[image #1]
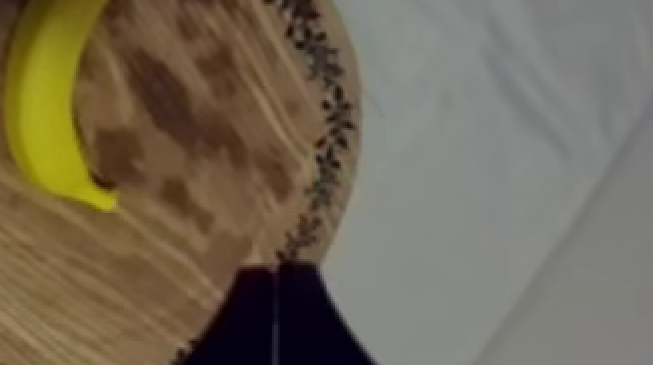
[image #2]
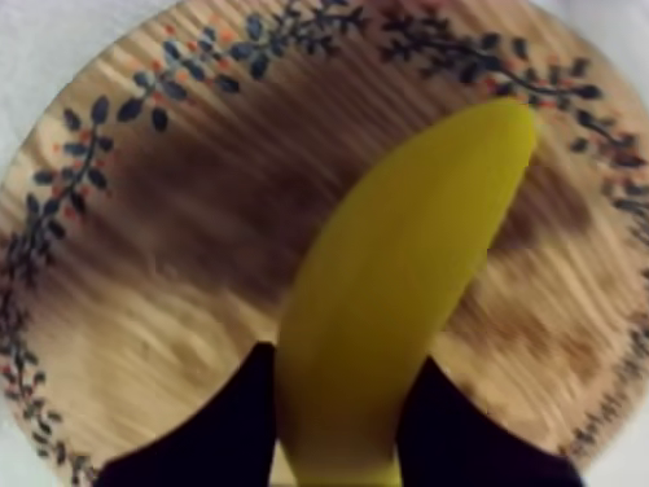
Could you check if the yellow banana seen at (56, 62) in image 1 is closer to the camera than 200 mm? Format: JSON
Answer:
{"answer": false}
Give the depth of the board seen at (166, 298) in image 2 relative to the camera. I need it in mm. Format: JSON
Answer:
{"answer_mm": 172}
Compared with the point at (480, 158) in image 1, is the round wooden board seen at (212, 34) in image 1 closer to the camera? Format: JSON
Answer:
{"answer": true}
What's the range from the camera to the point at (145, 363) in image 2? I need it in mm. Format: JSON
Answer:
{"answer_mm": 183}
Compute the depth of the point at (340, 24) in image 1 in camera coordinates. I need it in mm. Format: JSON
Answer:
{"answer_mm": 411}
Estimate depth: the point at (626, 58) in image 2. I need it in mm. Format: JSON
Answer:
{"answer_mm": 148}
